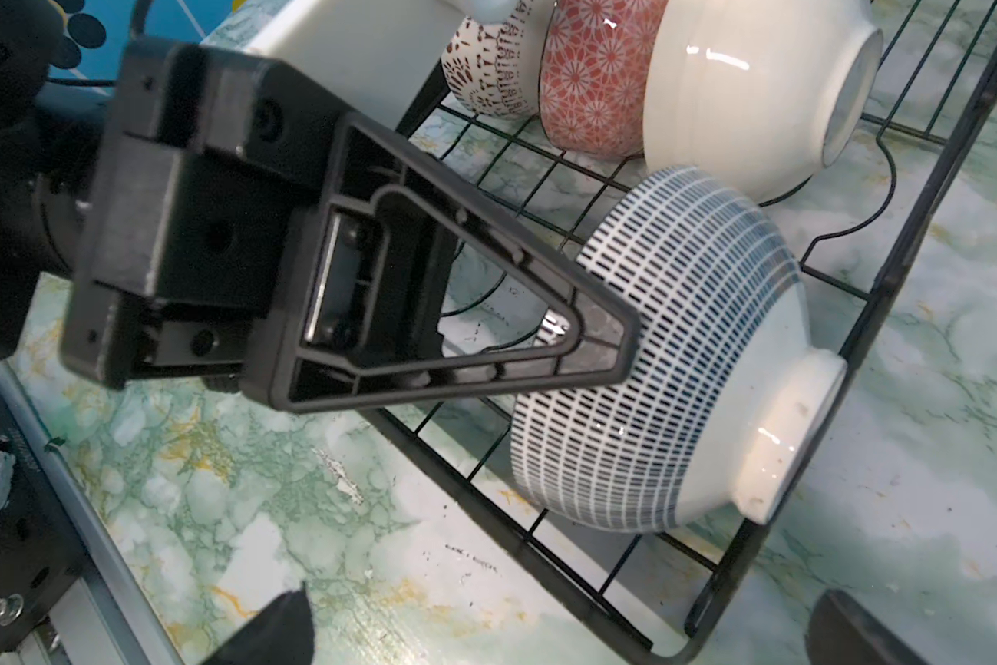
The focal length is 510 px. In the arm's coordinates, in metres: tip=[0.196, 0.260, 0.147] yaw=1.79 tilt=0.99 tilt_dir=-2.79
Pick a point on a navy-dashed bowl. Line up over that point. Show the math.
Navy-dashed bowl: pixel (672, 369)
Going straight down, the gripper lands at: (615, 631)
Offset right in the image ~ 0.028 m
Offset up in the image ~ 0.053 m
Image right, in the arm's axes = (cos(yaw), sin(yaw)) = (cos(1.79), sin(1.79)) = (-0.217, 0.976)
Image up, in the arm's axes = (-sin(yaw), cos(yaw)) = (-0.976, -0.217)
Move = offset right * image right + offset up * image up = 0.028 * (-0.217, 0.976) + 0.053 * (-0.976, -0.217) = (-0.058, 0.016) m
New position = tip + move = (0.196, 0.260) + (-0.058, 0.016) = (0.138, 0.276) m
Distance to move = sqrt((-0.058)**2 + 0.016**2) = 0.060 m
Lined up before moving (within 0.02 m)? 0.060 >= 0.02, so no
